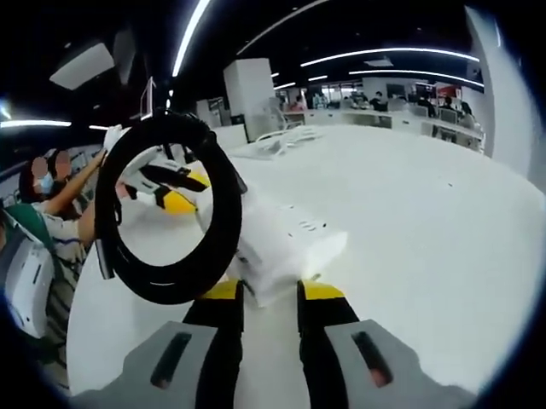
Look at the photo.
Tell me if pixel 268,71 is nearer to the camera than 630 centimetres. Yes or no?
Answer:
Yes.
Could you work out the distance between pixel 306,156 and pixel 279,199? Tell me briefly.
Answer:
Best guess: 21 centimetres.
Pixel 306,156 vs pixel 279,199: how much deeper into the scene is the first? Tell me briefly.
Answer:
Just about 16 centimetres.
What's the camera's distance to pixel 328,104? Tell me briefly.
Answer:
Roughly 363 centimetres.
